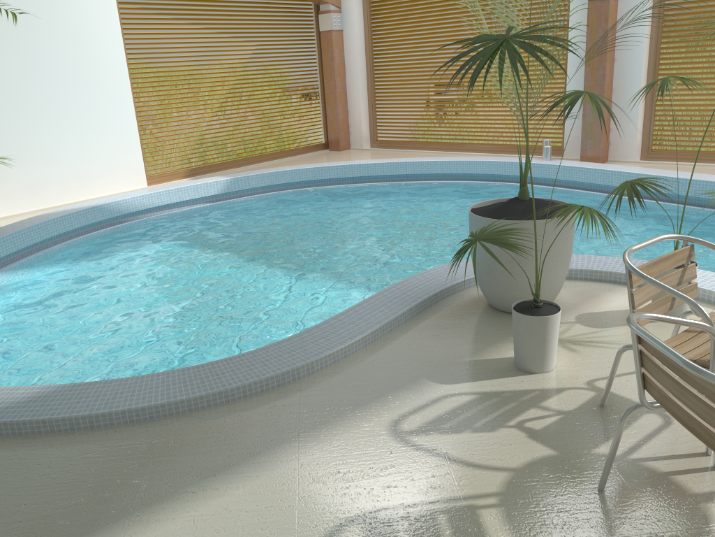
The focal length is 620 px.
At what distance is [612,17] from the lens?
831cm

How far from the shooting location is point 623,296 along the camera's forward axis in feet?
13.5

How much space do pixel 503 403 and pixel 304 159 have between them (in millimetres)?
8797

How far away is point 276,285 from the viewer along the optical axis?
5.54 metres

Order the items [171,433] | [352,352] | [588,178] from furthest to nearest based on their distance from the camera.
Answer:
[588,178] > [352,352] > [171,433]

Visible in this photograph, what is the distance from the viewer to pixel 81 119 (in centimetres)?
840

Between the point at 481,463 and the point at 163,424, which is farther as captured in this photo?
the point at 163,424

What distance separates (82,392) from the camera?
3.15 meters

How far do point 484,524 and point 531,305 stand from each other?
1.31 meters

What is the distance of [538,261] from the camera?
12.1 feet

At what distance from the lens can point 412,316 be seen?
13.1ft

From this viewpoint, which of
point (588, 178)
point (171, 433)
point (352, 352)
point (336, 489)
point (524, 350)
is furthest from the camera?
point (588, 178)

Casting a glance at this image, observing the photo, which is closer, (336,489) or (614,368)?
(336,489)

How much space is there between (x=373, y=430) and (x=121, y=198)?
653 centimetres

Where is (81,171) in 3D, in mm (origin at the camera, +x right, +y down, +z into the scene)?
(-3796, -1329, 8512)

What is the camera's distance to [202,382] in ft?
10.4

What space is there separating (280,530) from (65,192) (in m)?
7.44

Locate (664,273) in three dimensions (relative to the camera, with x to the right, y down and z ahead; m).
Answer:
(1.81, 0.03, 3.66)

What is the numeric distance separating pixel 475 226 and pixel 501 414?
4.48ft

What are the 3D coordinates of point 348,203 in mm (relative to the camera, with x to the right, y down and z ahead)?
(-131, -900, 8624)

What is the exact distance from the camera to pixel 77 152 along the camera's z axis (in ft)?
27.6

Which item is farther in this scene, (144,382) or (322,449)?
(144,382)

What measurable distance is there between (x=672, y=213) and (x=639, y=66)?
2.55m
